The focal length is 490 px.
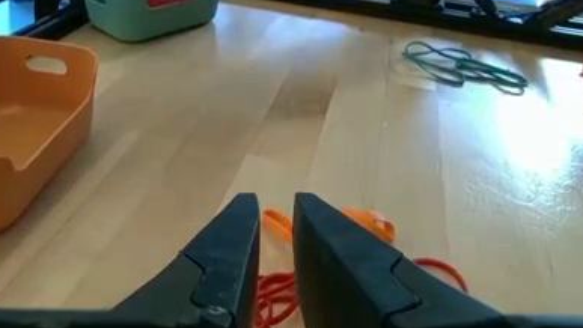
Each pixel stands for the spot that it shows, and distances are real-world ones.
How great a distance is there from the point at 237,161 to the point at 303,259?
10.17 inches

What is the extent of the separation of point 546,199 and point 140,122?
0.968ft

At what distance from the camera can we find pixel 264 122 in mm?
392

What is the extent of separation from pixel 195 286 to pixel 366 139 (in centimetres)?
33.8

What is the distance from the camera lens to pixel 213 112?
1.294ft

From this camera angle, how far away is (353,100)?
0.443 m

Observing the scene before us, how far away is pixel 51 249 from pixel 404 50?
1.406 ft

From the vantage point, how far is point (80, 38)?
0.481 metres

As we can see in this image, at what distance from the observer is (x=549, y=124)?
0.454 metres

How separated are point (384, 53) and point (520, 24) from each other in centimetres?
19.0

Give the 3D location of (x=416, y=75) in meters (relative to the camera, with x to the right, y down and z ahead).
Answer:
(0.122, -0.089, 0.501)

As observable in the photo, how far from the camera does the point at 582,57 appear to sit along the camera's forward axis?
1.954ft

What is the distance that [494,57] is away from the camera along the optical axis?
1.857 feet

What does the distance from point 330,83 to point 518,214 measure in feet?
0.648

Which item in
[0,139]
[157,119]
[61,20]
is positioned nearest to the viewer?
[0,139]

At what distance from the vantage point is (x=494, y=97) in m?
0.484

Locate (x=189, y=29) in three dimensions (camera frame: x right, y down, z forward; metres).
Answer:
(-0.116, -0.152, 0.532)

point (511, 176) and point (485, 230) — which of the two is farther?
point (511, 176)

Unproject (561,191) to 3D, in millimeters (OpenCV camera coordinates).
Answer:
(188, 19, 373)

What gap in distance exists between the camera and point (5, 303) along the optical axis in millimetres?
225

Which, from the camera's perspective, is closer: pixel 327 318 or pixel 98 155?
pixel 327 318

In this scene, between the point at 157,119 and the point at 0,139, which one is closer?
the point at 0,139

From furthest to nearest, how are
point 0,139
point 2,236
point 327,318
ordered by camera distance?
point 0,139 → point 2,236 → point 327,318
